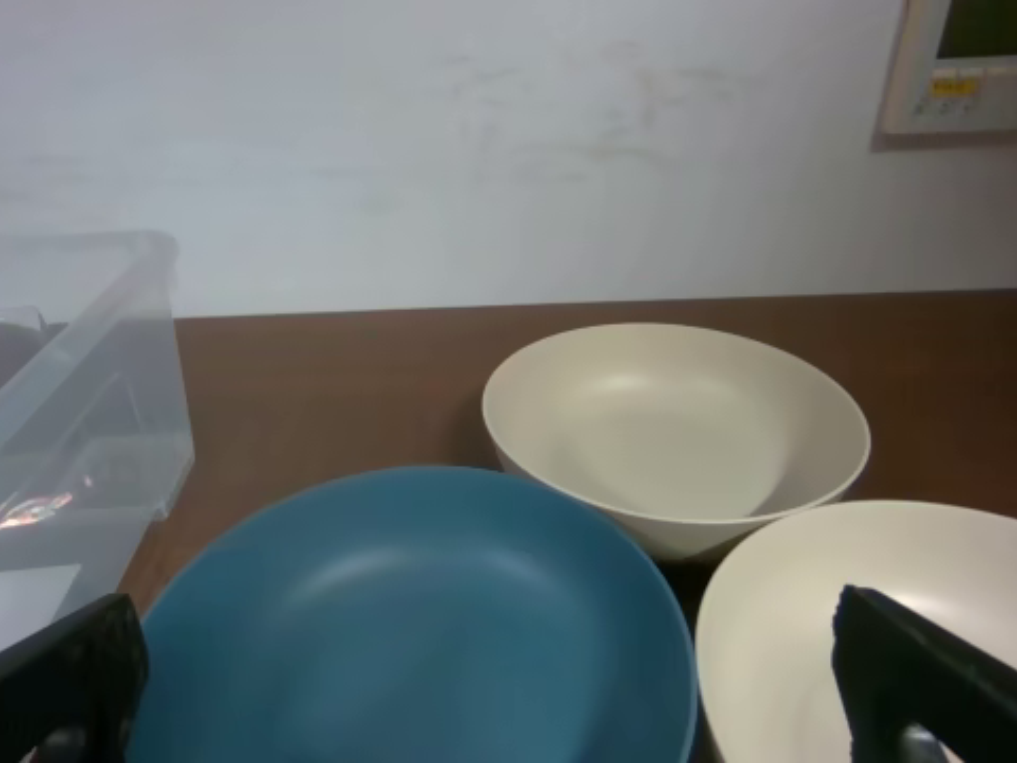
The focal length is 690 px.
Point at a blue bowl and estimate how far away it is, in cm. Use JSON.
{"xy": [424, 617], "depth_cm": 31.1}
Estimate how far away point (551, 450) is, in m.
0.41
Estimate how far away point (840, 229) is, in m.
0.59
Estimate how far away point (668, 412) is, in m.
0.45
